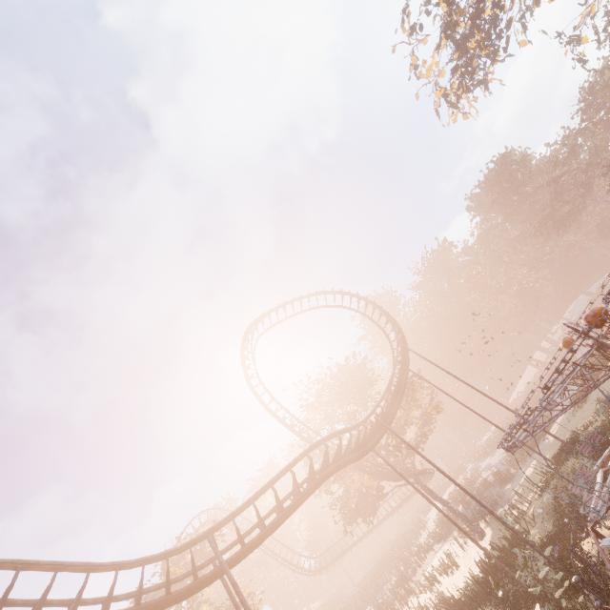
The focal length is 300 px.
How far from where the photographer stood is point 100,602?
10109mm

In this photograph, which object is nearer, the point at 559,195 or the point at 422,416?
the point at 422,416

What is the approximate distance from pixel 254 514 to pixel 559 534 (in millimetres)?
66043

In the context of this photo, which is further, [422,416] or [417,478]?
[422,416]

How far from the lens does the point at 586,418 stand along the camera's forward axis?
20.8 metres

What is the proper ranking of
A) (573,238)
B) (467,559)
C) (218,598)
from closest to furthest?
(467,559) → (218,598) → (573,238)

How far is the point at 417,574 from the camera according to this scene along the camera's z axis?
29.8 metres

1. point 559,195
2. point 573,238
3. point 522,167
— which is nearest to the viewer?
point 559,195

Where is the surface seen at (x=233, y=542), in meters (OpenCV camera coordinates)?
(-2.88, 9.53, 12.23)

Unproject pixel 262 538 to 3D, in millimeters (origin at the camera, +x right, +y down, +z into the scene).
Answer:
(-1588, 8727, 11422)

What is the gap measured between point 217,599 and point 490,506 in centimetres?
4585

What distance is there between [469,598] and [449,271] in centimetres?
6851

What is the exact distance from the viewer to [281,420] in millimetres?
24641

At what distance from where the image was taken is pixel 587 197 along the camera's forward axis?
52.6m

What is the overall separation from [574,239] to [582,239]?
388 centimetres

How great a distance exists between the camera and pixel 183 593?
32.9ft

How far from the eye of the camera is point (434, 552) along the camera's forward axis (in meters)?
30.5

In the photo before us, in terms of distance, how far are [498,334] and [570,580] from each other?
56639 millimetres

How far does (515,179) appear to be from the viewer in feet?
186

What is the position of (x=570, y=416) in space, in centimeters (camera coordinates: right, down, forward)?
(2087, 873, 2398)

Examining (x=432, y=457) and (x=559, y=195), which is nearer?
(x=559, y=195)

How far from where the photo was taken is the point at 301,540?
226ft

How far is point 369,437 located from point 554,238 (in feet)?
257
